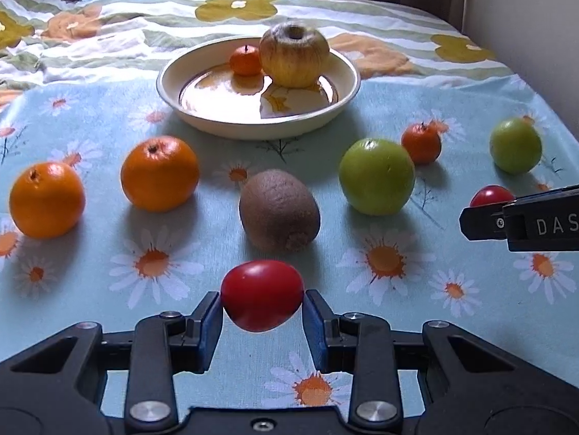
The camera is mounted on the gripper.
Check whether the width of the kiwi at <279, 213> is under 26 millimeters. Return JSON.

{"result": false}

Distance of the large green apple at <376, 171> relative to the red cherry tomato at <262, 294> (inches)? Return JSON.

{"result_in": 5.6}

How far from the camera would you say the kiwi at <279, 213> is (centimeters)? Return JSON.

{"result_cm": 23.1}

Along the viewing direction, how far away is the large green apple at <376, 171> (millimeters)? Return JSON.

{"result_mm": 247}

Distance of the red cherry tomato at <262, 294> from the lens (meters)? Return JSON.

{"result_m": 0.140}

